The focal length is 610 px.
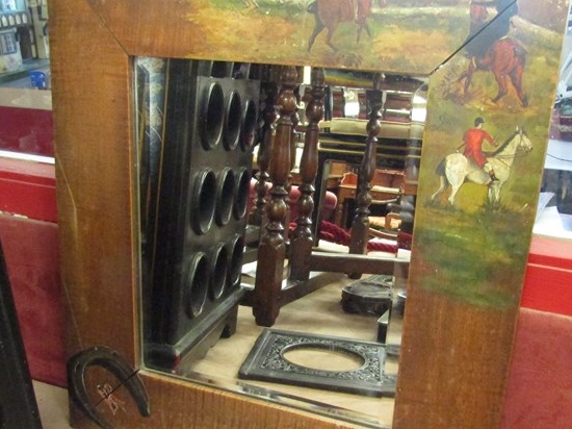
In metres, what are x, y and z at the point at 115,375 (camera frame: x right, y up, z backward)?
(-0.21, -0.20, -0.74)

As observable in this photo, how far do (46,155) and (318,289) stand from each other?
43 cm

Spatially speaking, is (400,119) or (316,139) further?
(316,139)

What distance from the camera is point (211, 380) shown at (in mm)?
712

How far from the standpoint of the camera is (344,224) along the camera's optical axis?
733mm

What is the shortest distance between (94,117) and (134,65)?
2.8 inches

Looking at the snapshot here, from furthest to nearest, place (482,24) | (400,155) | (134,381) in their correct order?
(134,381) → (400,155) → (482,24)

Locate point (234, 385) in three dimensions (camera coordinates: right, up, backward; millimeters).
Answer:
(-60, -200, -704)

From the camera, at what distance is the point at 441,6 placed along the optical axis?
52 cm

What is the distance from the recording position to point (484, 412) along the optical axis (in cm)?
59

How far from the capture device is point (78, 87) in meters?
0.66

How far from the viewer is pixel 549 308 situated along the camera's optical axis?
2.02 ft

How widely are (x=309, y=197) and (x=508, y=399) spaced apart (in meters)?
0.33

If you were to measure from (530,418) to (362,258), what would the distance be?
256 millimetres

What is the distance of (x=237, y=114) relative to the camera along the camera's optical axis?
714 mm

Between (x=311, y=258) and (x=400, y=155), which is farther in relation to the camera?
(x=311, y=258)

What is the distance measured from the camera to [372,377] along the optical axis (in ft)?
2.20

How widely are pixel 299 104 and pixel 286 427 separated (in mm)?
358

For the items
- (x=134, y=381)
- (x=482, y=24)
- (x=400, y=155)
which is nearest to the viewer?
(x=482, y=24)

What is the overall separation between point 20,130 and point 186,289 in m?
0.37

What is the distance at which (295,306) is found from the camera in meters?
0.78

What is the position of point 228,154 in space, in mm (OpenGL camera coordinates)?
(-70, 72, -746)
